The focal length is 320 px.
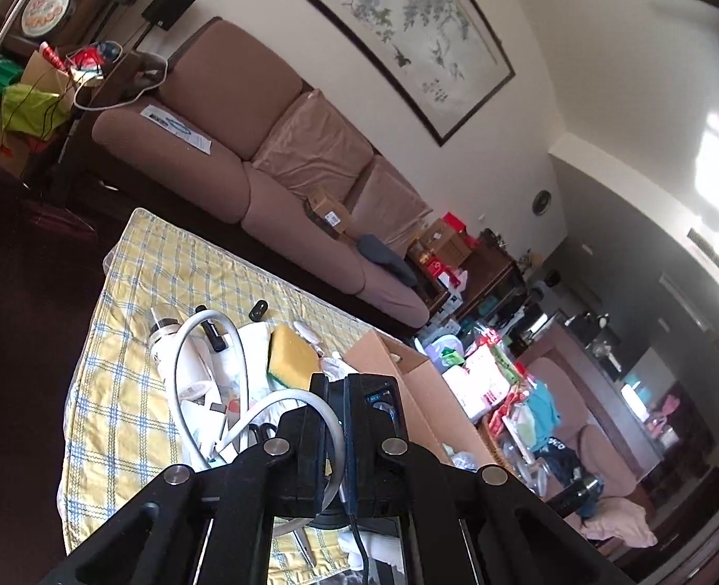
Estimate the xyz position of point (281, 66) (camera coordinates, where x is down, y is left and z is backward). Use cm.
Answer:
(-111.2, 35.9, -126.2)

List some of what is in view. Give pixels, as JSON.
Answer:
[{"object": "thin black cable", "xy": [356, 530]}]

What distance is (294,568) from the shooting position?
20.8 centimetres

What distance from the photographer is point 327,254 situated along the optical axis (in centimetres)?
125.7

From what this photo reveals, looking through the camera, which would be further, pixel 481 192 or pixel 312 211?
pixel 481 192

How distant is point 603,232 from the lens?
284.0 cm

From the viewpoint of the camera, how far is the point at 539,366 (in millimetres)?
1910

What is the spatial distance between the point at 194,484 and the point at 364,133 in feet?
6.706

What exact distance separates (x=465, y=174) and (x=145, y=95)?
2.265 meters

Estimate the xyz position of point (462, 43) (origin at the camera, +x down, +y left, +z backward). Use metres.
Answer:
(-1.696, -0.737, -1.626)

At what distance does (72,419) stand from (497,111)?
280.9 centimetres

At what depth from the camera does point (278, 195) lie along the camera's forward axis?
4.089 feet

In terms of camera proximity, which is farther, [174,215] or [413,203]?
[413,203]

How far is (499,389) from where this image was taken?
89.2 cm

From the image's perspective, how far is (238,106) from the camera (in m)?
1.240

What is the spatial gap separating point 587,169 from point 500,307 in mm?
1701

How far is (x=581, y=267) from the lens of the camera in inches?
152.27

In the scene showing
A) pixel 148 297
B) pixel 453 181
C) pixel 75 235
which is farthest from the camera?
pixel 453 181
